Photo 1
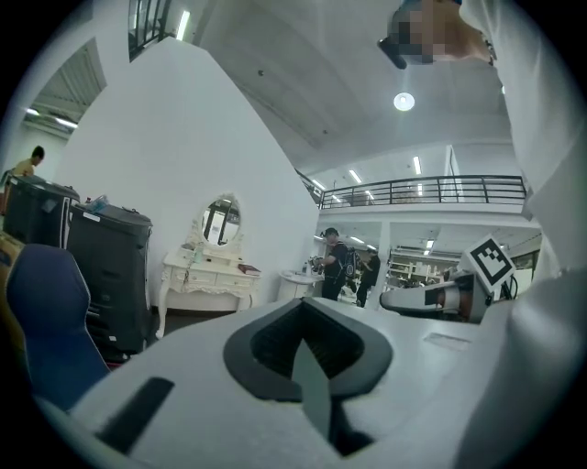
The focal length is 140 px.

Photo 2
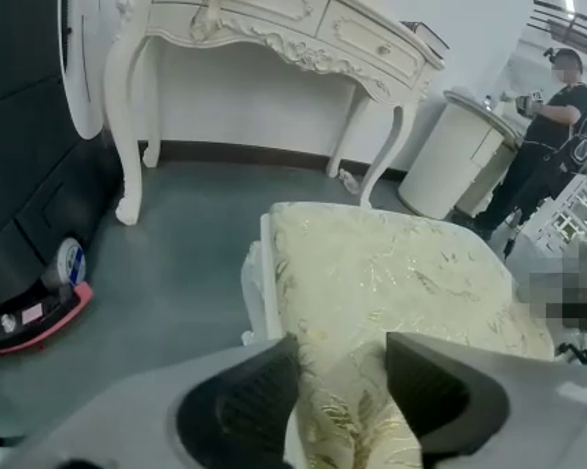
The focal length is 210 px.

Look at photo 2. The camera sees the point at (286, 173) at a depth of 3.6 ft.
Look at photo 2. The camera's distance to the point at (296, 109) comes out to 3.1 ft.
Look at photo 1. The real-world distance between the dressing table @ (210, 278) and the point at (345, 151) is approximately 19.4 ft.
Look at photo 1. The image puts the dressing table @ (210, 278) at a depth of 3.7 ft.
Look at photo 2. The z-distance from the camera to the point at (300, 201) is 3.2 ft.
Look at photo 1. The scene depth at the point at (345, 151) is 16.0 ft.
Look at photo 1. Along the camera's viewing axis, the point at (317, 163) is 18.9 ft out.
